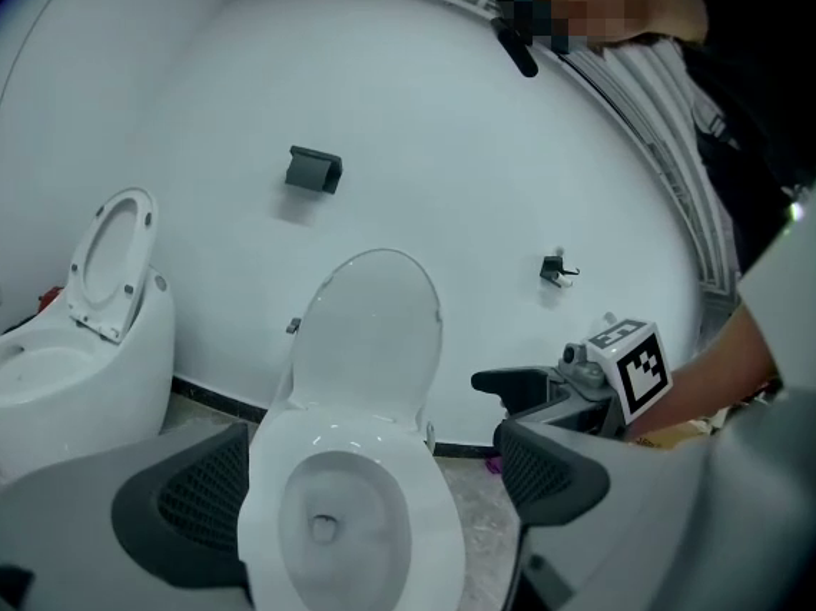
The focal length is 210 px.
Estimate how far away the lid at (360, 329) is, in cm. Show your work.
Actual size ≈ 34.6 cm
Edges: (302, 319), (441, 343)
Size in the image = √((441 - 302)² + (343 - 319)²) = 141 px
Depth = focal length · actual size / size in the image = 210 · 34.6 / 141 = 51.5 cm
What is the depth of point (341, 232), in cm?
74.3
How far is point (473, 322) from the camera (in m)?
0.858
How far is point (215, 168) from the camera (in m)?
0.633
